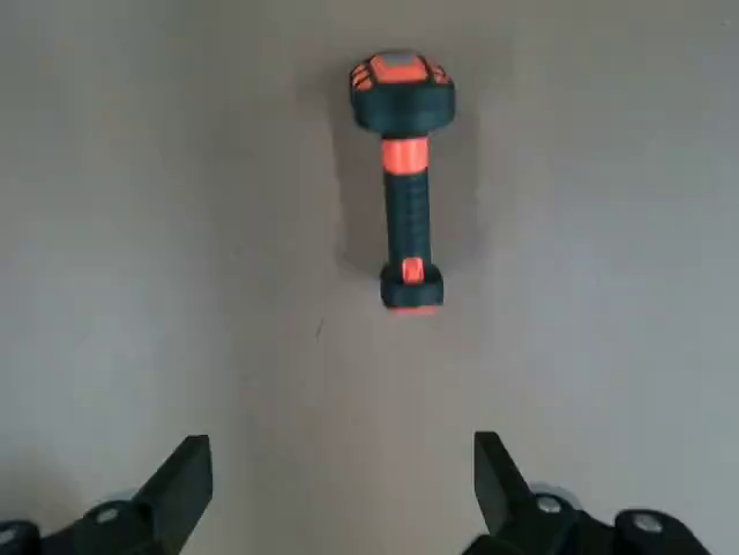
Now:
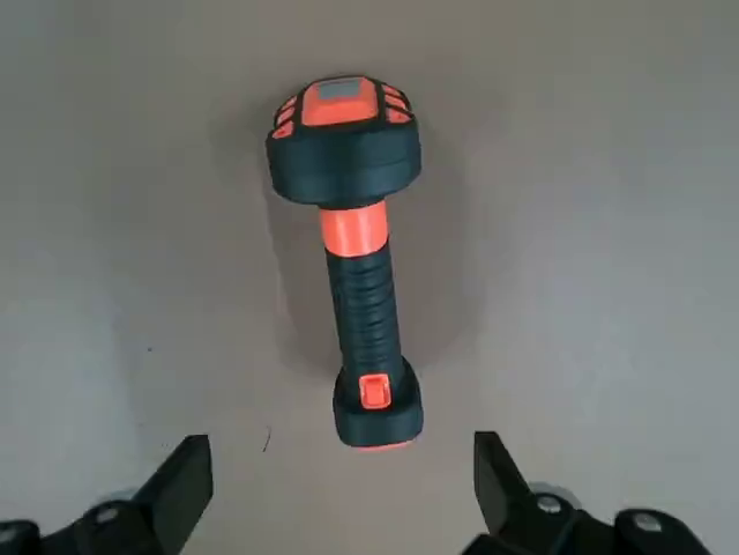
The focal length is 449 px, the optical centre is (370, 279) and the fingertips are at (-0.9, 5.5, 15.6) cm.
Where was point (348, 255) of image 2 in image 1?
[400, 173]
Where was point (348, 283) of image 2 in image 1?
[399, 193]
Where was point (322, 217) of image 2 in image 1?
[384, 145]
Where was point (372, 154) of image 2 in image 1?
[423, 102]
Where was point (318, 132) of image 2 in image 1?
[387, 87]
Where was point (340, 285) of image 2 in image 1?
[393, 194]
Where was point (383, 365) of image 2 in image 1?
[420, 253]
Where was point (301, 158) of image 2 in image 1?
[377, 102]
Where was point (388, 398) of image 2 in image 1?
[421, 275]
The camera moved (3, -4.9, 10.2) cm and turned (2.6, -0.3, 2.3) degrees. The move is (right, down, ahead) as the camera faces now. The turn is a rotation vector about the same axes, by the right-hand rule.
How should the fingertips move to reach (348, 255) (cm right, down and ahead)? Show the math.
In image 1: (400, 173)
Lens distortion: small
With the camera's turn undone = (400, 173) rotated by (-2.6, 0.3, -2.3) degrees = (398, 193)
Shift in y = 193 - 255 = -62 px
Pixels from centre = 193 - 279 = -86 px
Depth = (focal length * move down - pixels from centre * move ahead) / shift = (449 * (-4.9) - (-86) * 10.2) / (-62) = (-2200.1 - (-877.2)) / (-62) = -1322.9 / (-62) = 21.3 cm
Right of the camera = (x - centre x) * depth / focal length = (348 - 370) * 21.3 / 449 = -1.0 cm
Down from the camera = (y - centre y) * depth / focal length = (255 - 279) * 21.3 / 449 = -1.1 cm
From the fingertips = (right, down, depth) - fingertips = (-1.0, -1.1, 21.3) - (-0.9, 5.5, 15.6) = (-0.1, -6.6, 5.7) cm
Between the fingers? no
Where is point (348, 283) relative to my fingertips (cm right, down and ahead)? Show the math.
In image 1: (399, 193)
Lens distortion: small
With the camera's turn undone = (399, 193) rotated by (-2.6, 0.3, -2.3) degrees = (398, 213)
Shift in y = 213 - 283 = -70 px
Pixels from centre = 213 - 279 = -66 px
Depth = (focal length * move down - pixels from centre * move ahead) / shift = (449 * (-4.9) - (-66) * 10.2) / (-70) = (-2200.1 - (-673.2)) / (-70) = -1526.9 / (-70) = 21.8 cm
Right of the camera = (x - centre x) * depth / focal length = (348 - 370) * 21.8 / 449 = -1.1 cm
Down from the camera = (y - centre y) * depth / focal length = (283 - 279) * 21.8 / 449 = 0.2 cm
From the fingertips = (right, down, depth) - fingertips = (-1.1, 0.2, 21.8) - (-0.9, 5.5, 15.6) = (-0.2, -5.3, 6.2) cm
Between the fingers? no
